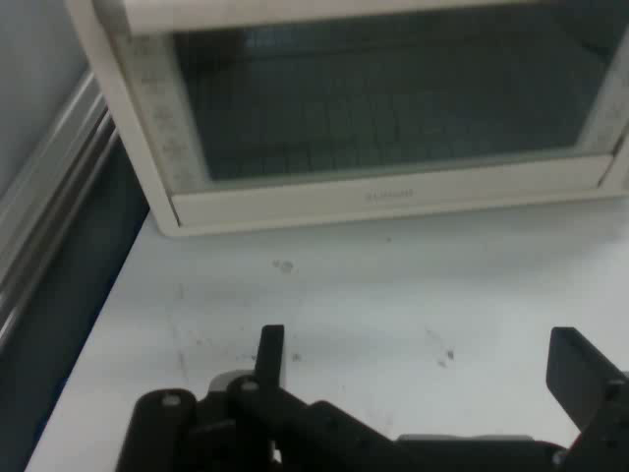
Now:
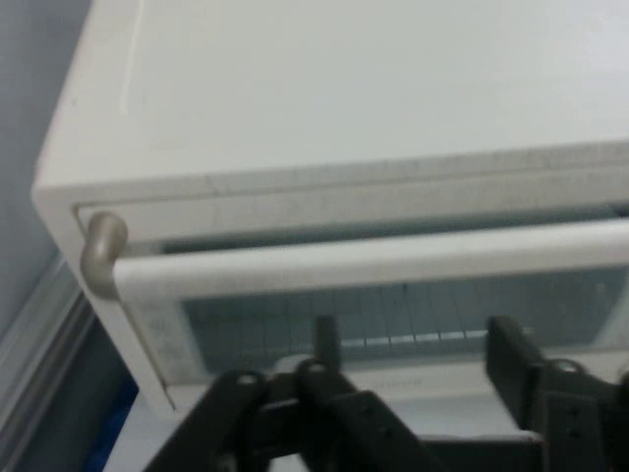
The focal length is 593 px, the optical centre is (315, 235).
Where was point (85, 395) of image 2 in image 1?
[84, 262]
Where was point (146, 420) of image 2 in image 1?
[146, 245]
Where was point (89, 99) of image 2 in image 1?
out of view
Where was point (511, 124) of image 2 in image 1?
out of view
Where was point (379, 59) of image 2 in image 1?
out of view
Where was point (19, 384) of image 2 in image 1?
[19, 237]
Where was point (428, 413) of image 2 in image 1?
[412, 232]
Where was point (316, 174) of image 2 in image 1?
out of view
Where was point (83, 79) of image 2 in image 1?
out of view
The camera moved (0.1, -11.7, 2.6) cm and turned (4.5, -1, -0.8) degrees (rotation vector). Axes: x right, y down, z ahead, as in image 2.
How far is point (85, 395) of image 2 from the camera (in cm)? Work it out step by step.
In image 1: (84, 262)
Lens distortion: small
Without the rotation = (84, 262) rotated by (-4.5, 1, 0.8) degrees = (94, 305)
Disparity in y = 305 - 395 = -90 px
Pixels from centre = 305 - 235 = 70 px
Depth = (focal length × move down - pixels from centre × move ahead) / disparity = (593 × (-11.7) - 70 × 2.6) / (-90) = (-6938.1 - 182) / (-90) = -7120.1 / (-90) = 79.1 cm
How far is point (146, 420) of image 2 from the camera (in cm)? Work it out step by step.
In image 1: (146, 245)
Lens distortion: small
Without the rotation = (146, 245) rotated by (-4.5, 1, 0.8) degrees = (156, 289)
Disparity in y = 289 - 420 = -131 px
Pixels from centre = 289 - 235 = 54 px
Depth = (focal length × move down - pixels from centre × move ahead) / disparity = (593 × (-11.7) - 54 × 2.6) / (-131) = (-6938.1 - 140.4) / (-131) = -7078.5 / (-131) = 54.0 cm
